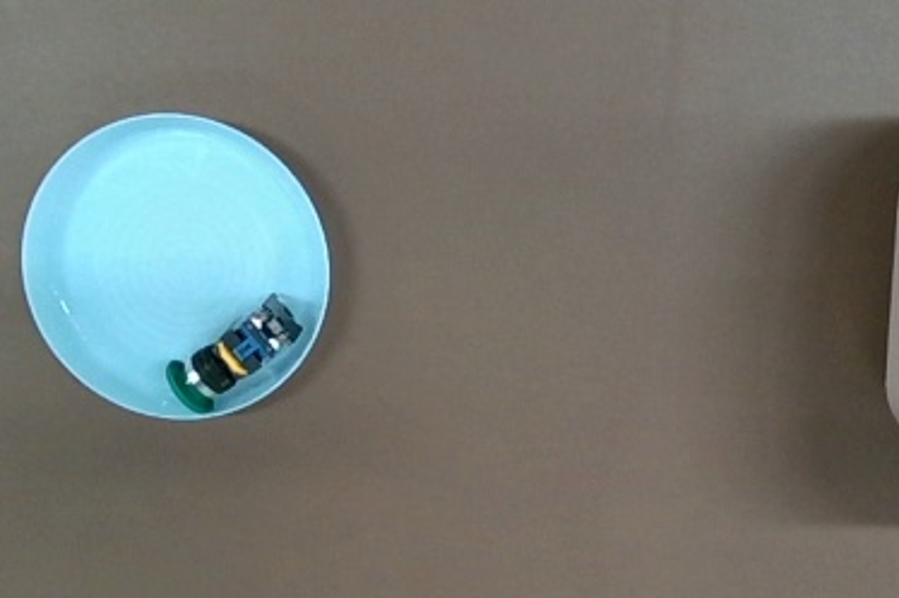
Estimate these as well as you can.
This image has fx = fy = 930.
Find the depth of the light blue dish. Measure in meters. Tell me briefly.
About 0.563 m.

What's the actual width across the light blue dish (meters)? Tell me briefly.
Just about 0.186 m.

